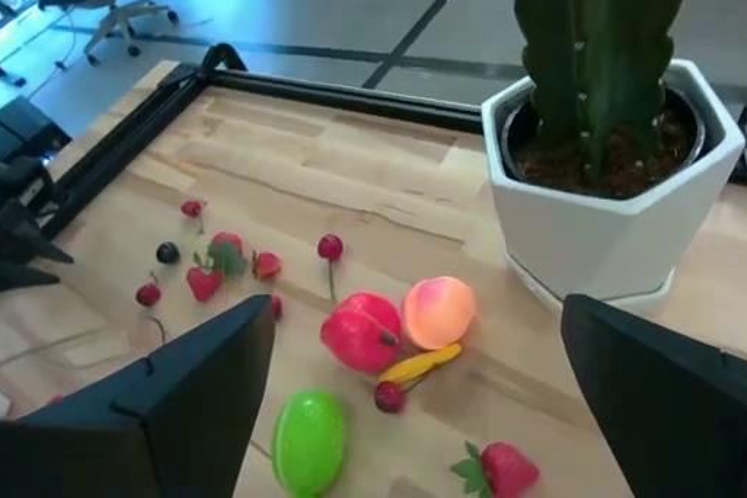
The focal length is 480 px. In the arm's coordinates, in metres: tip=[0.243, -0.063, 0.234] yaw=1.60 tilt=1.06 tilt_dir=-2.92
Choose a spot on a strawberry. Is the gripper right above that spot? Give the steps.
Strawberry: at (500, 473)
Going straight down, the gripper lands at: (533, 494)
Gap right in the image ≈ -0.016 m
Gap up in the image ≈ 0.008 m
Image right, in the arm's axes = (cos(yaw), sin(yaw)) = (cos(1.60), sin(1.60)) = (-0.029, 1.000)
Image up, in the arm's axes = (-sin(yaw), cos(yaw)) = (-1.000, -0.029)
Move = gap right × image right + gap up × image up = -0.016 × (-0.029, 1.000) + 0.008 × (-1.000, -0.029) = (-0.008, -0.016) m
New position = tip + move = (0.243, -0.063) + (-0.008, -0.016) = (0.235, -0.079) m
Length of the move = √((-0.008)² + (-0.016)²) = 0.018 m
Lined up (within 0.02 m)? 0.018 < 0.02, so yes
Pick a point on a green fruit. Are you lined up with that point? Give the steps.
Green fruit: at (309, 439)
Going straight down, the gripper lands at: (533, 494)
Gap right in the image ≈ -0.137 m
Gap up in the image ≈ 0.033 m
Image right, in the arm's axes = (cos(yaw), sin(yaw)) = (cos(1.60), sin(1.60)) = (-0.029, 1.000)
Image up, in the arm's axes = (-sin(yaw), cos(yaw)) = (-1.000, -0.029)
Move = gap right × image right + gap up × image up = -0.137 × (-0.029, 1.000) + 0.033 × (-1.000, -0.029) = (-0.029, -0.138) m
New position = tip + move = (0.243, -0.063) + (-0.029, -0.138) = (0.214, -0.201) m
Length of the move = √((-0.029)² + (-0.138)²) = 0.141 m
Lined up (within 0.02 m)? 0.141 ≥ 0.02, so no
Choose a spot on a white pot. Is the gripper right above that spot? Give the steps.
White pot: at (597, 248)
Going straight down, the gripper lands at: (533, 494)
Gap right in the image ≈ 0.064 m
Gap up in the image ≈ 0.106 m
Image right, in the arm's axes = (cos(yaw), sin(yaw)) = (cos(1.60), sin(1.60)) = (-0.029, 1.000)
Image up, in the arm's axes = (-sin(yaw), cos(yaw)) = (-1.000, -0.029)
Move = gap right × image right + gap up × image up = 0.064 × (-0.029, 1.000) + 0.106 × (-1.000, -0.029) = (-0.108, 0.061) m
New position = tip + move = (0.243, -0.063) + (-0.108, 0.061) = (0.135, -0.002) m
Length of the move = √((-0.108)² + 0.061²) = 0.124 m
Lined up (within 0.02 m)? 0.124 ≥ 0.02, so no
